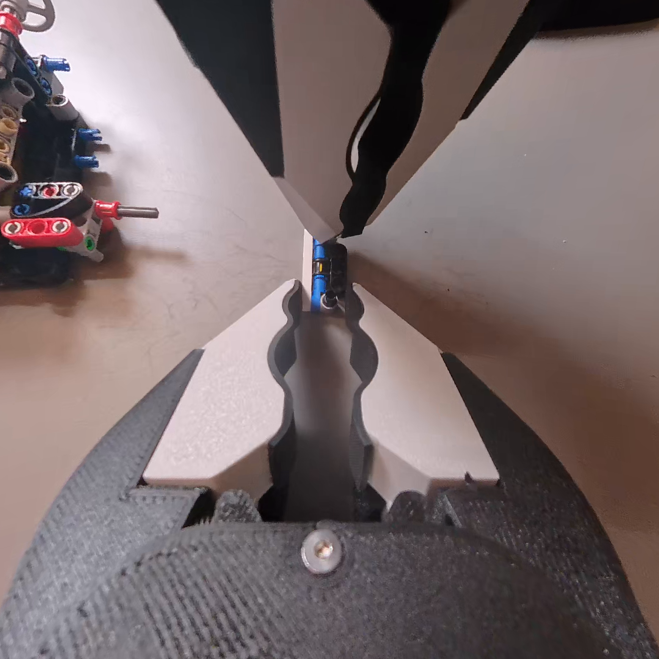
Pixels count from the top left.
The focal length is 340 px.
**Tell me the depth offset from the partly built lego model at (6, 175) to the spot at pixel (531, 411). (in mm)**
32 mm

**Which one is closer up, the spot at pixel (49, 526) or the spot at pixel (592, 185)?**
the spot at pixel (49, 526)

**Camera distance of the spot at pixel (473, 528) (mm)?**
58 mm

